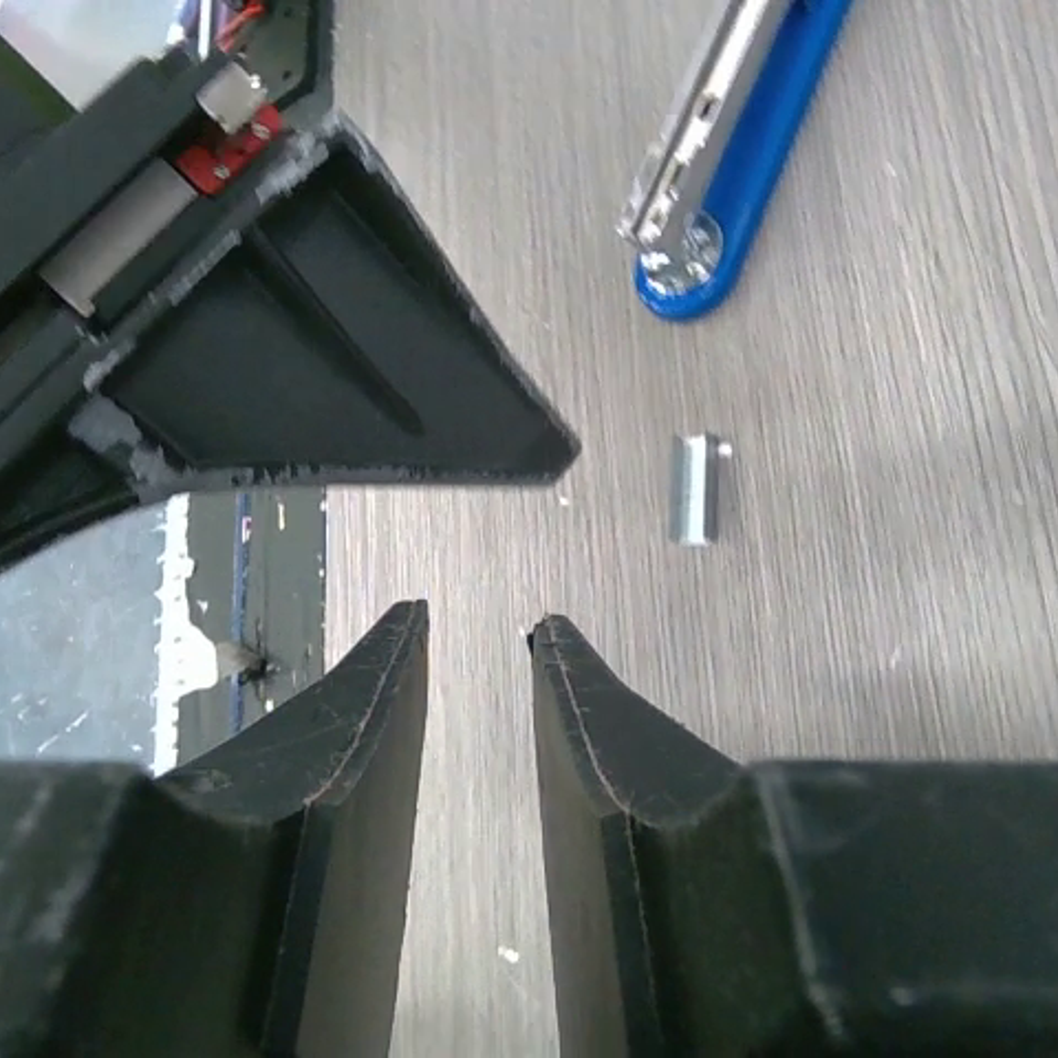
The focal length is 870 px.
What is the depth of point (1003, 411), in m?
0.228
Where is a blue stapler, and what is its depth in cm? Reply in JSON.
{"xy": [713, 166], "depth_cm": 27.0}
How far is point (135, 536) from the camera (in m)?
0.487
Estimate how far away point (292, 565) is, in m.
0.401
